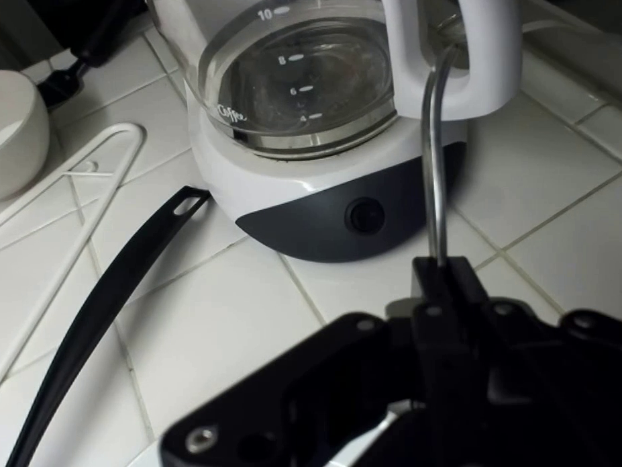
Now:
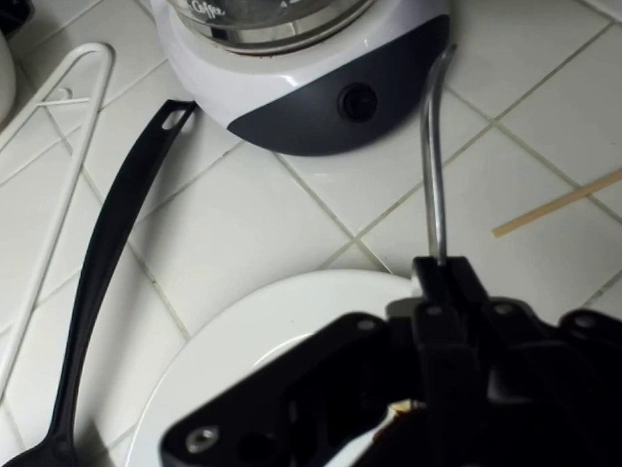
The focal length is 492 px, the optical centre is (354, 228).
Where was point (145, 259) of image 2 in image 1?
[127, 343]
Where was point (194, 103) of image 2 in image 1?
[208, 193]
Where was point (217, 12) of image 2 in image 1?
[239, 117]
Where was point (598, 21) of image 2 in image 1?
[613, 166]
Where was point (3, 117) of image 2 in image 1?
[28, 180]
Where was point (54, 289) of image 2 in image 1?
[29, 361]
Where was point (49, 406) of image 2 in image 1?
out of view
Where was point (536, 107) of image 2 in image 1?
[545, 242]
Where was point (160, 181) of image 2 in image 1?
[161, 264]
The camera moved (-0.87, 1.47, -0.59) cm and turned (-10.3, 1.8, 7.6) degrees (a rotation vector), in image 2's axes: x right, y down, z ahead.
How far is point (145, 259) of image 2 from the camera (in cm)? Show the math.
Match in image 1: (127, 343)
Lens distortion: small
Without the rotation = (127, 343) rotated by (10.3, -1.8, -7.6) degrees = (127, 283)
Parallax in y = 283 − 259 = 24 px
Pixels from centre = 283 − 228 = 55 px
Depth = (focal length × move down − pixels from centre × move ahead) ÷ parallax = (492 × 1.47 − 55 × (-0.59)) ÷ 24 = (723.24 − (-32.45)) ÷ 24 = 755.69 ÷ 24 = 31.5 cm
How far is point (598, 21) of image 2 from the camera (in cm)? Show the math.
Match in image 1: (613, 166)
Lens distortion: small
Without the rotation = (613, 166) rotated by (10.3, -1.8, -7.6) degrees = (588, 41)
Parallax in y = 41 − 21 = 20 px
Pixels from centre = 41 − 228 = -187 px
Depth = (focal length × move down − pixels from centre × move ahead) ÷ parallax = (492 × 1.47 − (-187) × (-0.59)) ÷ 20 = (723.24 − 110.33) ÷ 20 = 612.91 ÷ 20 = 30.6 cm
